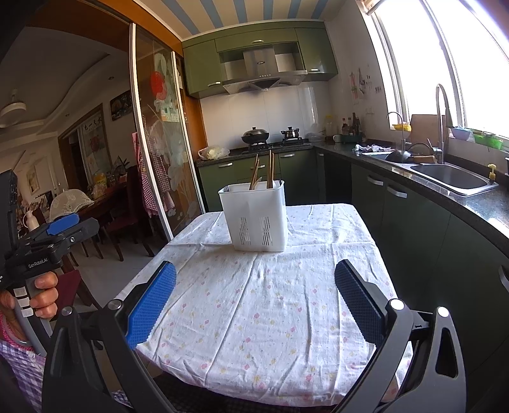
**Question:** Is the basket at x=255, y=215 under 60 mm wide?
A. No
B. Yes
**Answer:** A.

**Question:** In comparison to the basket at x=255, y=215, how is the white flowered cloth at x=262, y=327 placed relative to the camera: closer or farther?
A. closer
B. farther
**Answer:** A.

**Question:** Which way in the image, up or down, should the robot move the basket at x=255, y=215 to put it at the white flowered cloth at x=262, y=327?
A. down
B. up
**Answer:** A.

